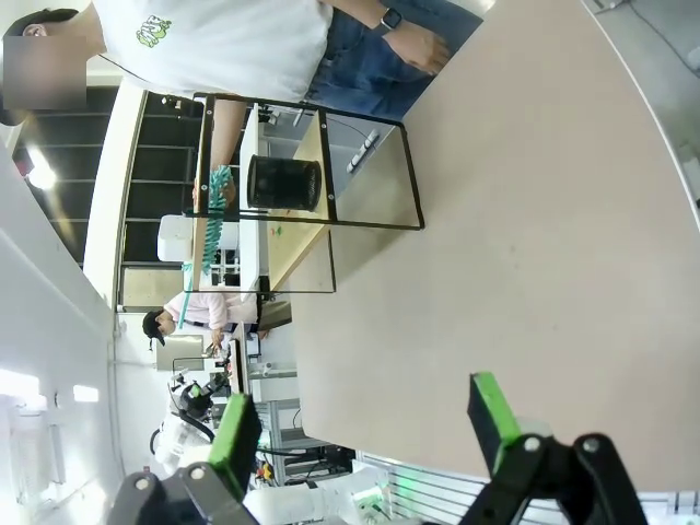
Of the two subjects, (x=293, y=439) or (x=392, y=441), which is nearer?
(x=392, y=441)

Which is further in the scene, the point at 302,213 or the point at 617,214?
the point at 302,213

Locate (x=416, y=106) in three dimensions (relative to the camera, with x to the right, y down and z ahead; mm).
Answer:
(112, -278, 623)

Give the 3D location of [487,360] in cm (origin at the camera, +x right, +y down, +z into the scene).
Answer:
(17.5, 11.5, 47.5)

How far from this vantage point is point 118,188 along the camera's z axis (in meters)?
5.548

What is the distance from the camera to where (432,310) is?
59.1 cm

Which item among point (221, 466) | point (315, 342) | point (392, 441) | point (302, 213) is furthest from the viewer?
point (315, 342)

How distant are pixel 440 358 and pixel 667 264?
36.6 cm

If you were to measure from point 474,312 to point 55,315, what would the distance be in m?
3.964

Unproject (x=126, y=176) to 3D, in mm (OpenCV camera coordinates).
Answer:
(-3703, -1549, 5648)

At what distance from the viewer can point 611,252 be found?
0.313 meters

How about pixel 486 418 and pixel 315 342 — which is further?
pixel 315 342

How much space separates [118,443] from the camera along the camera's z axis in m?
4.949

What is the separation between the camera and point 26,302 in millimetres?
2384

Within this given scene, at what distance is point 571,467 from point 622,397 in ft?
0.947

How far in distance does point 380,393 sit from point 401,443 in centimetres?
11.5

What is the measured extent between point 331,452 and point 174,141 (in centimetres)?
598.6

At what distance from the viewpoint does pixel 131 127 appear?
5.772m

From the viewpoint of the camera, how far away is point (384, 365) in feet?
2.390

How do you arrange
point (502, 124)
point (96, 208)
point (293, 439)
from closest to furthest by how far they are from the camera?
point (502, 124) → point (293, 439) → point (96, 208)

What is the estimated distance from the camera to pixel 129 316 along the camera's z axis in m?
5.653

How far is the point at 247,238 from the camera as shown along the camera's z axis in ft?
7.911

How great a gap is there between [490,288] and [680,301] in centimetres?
25.0
